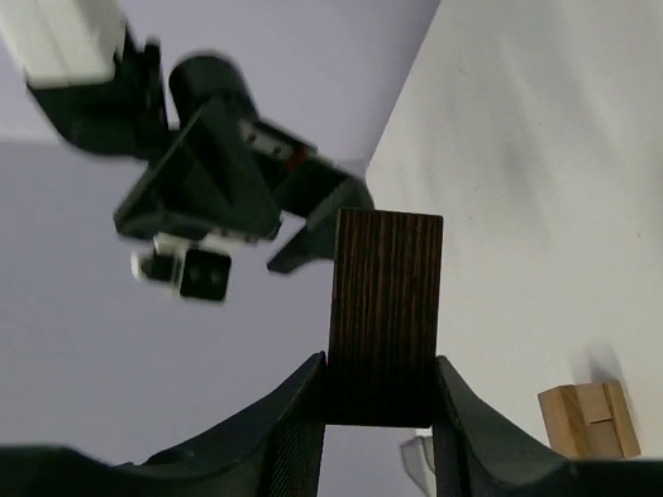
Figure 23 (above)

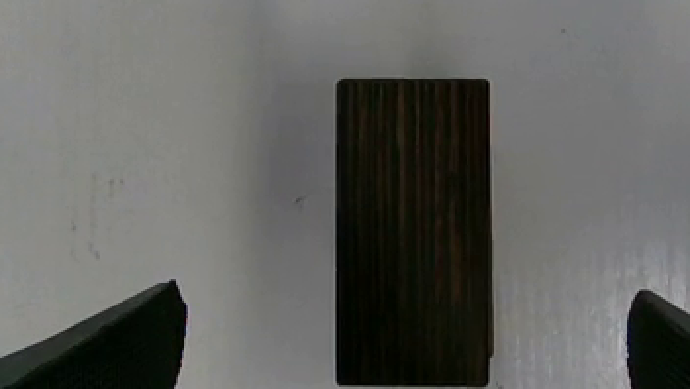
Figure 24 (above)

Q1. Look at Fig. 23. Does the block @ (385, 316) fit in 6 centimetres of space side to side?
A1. yes

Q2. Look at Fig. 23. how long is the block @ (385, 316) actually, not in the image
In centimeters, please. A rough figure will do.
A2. About 6 centimetres.

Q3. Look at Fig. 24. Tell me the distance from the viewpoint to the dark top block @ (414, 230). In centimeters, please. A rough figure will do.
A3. It's roughly 15 centimetres from the lens.

